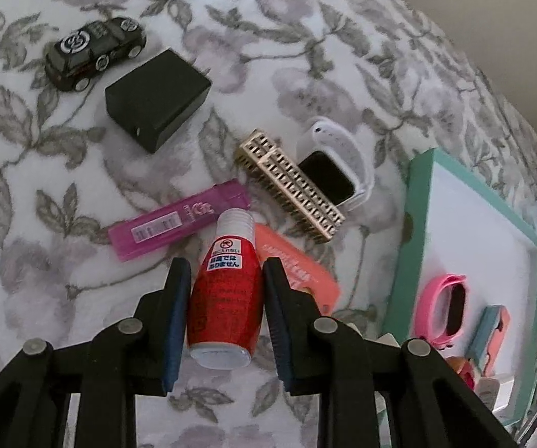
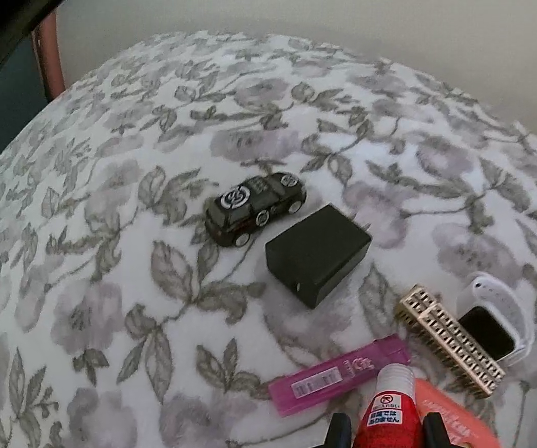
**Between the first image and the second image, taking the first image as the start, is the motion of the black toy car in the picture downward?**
yes

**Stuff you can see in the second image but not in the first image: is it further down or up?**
up

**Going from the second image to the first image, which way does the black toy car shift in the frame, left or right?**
left

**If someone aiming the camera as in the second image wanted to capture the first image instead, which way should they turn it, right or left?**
right

